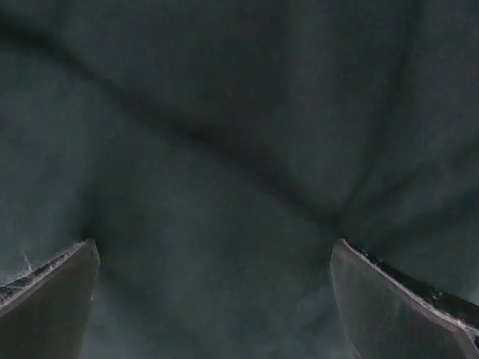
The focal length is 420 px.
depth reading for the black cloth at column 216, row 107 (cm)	13.3
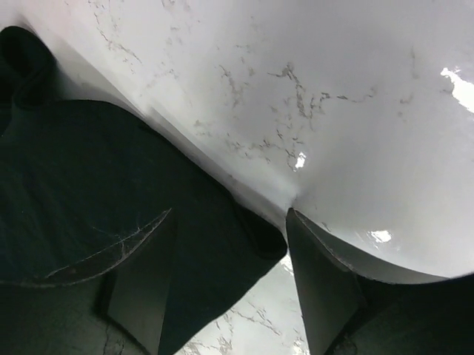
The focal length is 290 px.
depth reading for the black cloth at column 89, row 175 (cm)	21.3
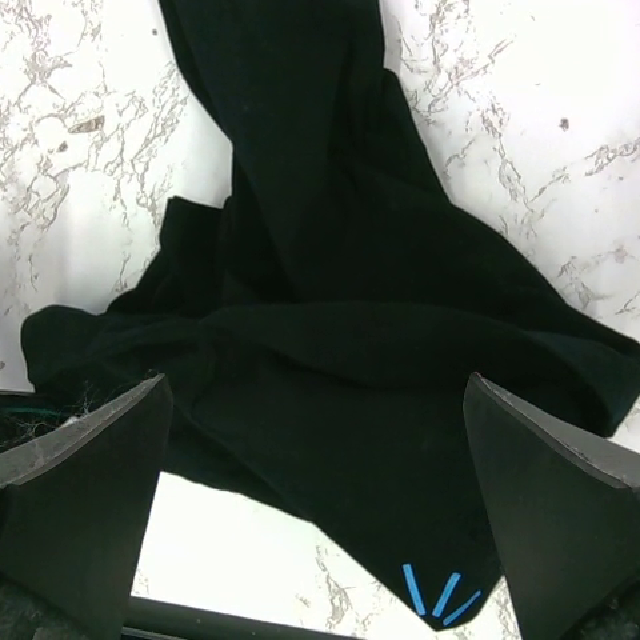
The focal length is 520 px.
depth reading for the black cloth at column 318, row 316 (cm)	21.3
